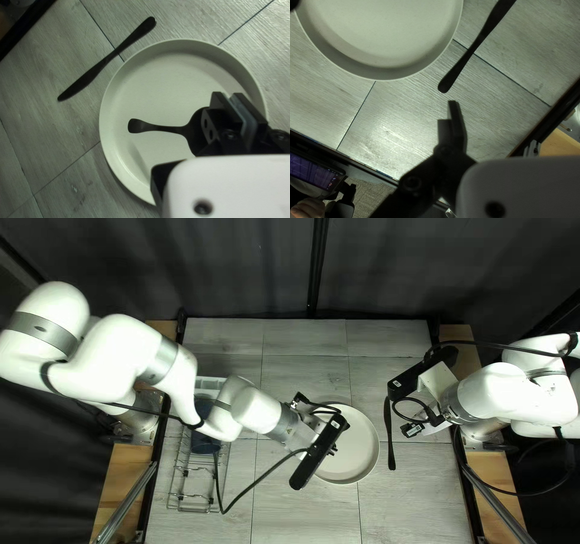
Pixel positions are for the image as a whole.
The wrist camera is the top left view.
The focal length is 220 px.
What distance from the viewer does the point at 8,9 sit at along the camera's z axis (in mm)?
513

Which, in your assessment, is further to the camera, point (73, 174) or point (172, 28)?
point (73, 174)

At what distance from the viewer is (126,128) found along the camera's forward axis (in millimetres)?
377

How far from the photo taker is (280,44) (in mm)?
313

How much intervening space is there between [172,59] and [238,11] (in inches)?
4.81

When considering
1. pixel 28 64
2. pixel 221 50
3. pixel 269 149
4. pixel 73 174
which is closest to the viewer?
pixel 269 149

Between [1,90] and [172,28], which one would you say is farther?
[1,90]

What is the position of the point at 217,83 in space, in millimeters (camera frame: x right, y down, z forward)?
(111, -38, 333)

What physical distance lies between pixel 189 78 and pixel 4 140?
41.8 cm

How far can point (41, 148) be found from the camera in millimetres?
438

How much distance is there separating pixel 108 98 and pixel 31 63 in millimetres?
224

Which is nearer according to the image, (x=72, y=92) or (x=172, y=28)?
(x=172, y=28)

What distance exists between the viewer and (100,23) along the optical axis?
16.60 inches

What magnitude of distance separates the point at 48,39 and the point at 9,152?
0.851 ft

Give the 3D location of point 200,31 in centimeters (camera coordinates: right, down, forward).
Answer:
(9.0, -12.5, 35.4)

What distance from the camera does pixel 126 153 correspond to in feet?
1.211

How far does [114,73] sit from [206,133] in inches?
11.40

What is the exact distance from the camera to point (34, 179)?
43.5 cm

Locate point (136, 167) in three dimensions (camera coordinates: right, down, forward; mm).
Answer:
(-14, 96, 359)

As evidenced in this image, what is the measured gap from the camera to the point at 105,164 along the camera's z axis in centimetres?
38.5

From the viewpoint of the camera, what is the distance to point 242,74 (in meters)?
0.313

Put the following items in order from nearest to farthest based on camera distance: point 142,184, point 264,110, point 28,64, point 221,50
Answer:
point 264,110, point 221,50, point 142,184, point 28,64

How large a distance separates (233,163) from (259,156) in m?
0.012
